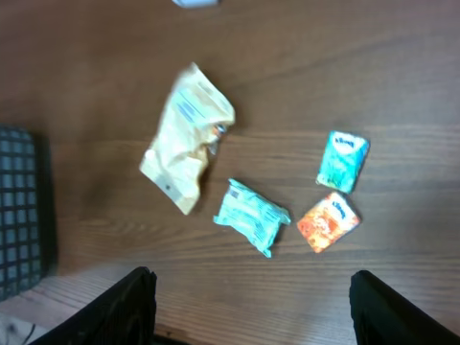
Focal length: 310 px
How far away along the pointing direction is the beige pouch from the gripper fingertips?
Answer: 38.6 centimeters.
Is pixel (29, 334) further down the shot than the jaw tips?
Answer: Yes.
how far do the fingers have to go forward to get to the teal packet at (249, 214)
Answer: 33.1 centimeters.
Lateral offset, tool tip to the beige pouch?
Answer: Left: 9.9 centimeters.
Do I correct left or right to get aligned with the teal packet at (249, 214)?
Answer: Left.
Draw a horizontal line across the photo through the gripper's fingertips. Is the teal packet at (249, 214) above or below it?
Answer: Above.
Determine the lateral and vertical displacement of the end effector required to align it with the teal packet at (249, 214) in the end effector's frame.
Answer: Left: 1.9 centimeters, down: 18.4 centimeters.
